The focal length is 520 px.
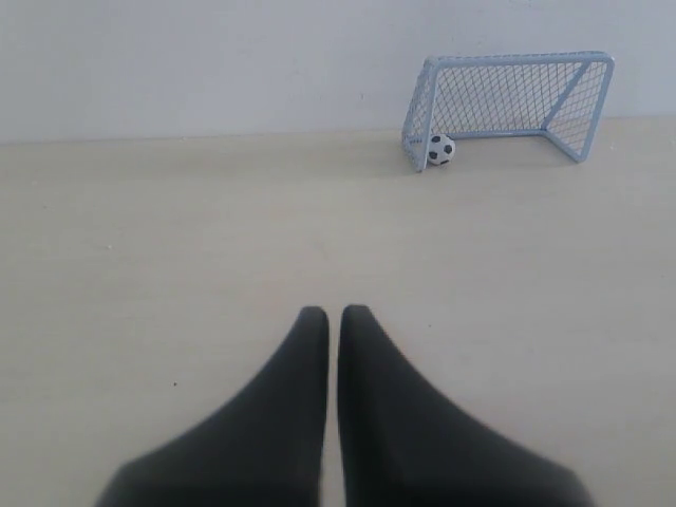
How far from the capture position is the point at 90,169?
1.949 feet

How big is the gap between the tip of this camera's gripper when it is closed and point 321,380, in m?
0.038

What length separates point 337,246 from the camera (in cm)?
46.8

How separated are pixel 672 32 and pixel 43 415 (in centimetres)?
78.5

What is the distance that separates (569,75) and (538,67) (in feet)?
0.130

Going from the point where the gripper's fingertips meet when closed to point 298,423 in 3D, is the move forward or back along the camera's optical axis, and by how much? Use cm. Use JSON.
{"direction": "back", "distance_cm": 5.1}

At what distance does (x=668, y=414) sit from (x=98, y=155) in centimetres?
60.7

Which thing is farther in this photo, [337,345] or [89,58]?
[89,58]

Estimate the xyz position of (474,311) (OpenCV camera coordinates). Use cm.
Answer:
(10.5, 6.2, 39.6)

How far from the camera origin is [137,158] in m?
0.616

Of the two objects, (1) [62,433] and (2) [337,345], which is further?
(1) [62,433]

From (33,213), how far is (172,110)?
0.210 m

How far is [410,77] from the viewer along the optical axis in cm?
65.8

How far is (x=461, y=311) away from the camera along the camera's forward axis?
15.58 inches

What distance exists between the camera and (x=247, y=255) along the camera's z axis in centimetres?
45.6

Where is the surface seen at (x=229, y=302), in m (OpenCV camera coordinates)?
(-0.082, 0.056, 0.402)

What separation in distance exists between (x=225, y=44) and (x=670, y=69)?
0.580m

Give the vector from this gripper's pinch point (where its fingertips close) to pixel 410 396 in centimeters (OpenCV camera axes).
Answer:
(0.9, -0.7, -4.2)

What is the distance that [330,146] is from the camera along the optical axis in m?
0.653

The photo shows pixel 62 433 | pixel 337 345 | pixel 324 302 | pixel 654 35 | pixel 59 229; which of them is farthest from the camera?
pixel 654 35

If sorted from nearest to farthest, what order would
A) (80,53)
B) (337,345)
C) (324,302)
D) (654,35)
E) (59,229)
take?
(337,345), (324,302), (59,229), (80,53), (654,35)

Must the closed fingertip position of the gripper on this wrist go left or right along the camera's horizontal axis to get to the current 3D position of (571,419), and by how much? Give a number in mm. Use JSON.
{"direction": "right", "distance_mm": 140}

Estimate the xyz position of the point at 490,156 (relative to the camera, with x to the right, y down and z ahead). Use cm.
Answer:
(18.7, -8.8, 63.0)

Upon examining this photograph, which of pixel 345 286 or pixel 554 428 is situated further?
pixel 345 286

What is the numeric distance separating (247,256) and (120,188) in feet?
0.638

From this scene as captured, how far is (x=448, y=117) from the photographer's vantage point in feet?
2.200

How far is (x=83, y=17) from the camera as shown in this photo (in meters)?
0.567
